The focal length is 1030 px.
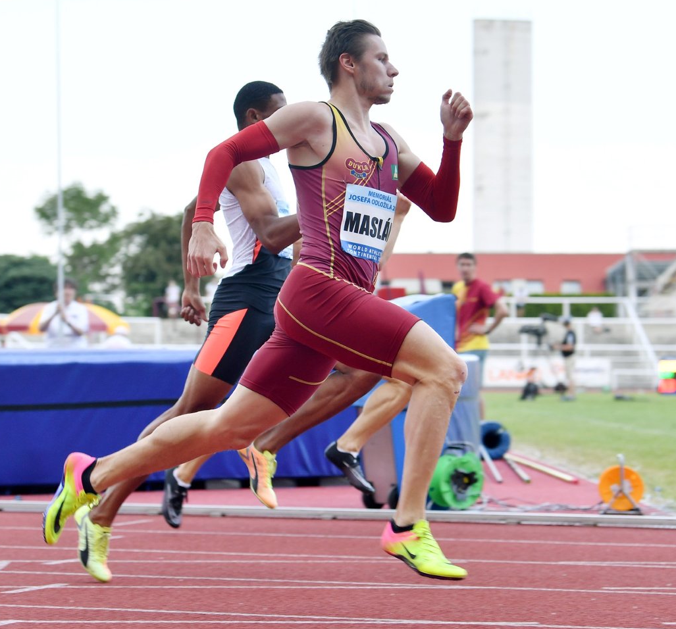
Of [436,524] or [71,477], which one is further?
[436,524]

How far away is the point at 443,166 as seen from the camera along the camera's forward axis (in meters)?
3.74

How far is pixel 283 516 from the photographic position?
613cm

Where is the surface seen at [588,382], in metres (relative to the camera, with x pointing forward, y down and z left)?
(25.98, 1.72, -6.33)

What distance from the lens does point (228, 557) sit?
4728 mm

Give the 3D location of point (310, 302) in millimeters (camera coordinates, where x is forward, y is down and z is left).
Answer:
(3332, -39, 89)

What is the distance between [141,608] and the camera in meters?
3.48

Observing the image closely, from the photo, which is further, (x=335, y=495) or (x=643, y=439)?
(x=643, y=439)

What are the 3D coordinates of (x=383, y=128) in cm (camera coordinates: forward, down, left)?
(369, -67, -16)

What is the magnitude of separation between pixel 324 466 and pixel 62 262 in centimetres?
446

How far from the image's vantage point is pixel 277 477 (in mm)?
7979

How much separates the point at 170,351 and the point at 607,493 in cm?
342

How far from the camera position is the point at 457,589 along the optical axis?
12.8 feet

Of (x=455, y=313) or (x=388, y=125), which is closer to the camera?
(x=388, y=125)

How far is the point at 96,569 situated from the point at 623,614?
1950 mm

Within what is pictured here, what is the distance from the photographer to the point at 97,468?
12.5 ft

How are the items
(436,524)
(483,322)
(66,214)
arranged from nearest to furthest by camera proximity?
(436,524) < (483,322) < (66,214)

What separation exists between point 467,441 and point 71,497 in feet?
11.7

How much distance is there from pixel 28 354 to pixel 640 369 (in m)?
22.5

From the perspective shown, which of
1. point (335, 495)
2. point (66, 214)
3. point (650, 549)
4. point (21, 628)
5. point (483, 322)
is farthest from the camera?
point (66, 214)

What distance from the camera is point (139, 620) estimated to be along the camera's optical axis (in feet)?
10.8

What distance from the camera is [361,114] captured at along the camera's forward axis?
358 centimetres

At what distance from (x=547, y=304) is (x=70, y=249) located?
22528 mm
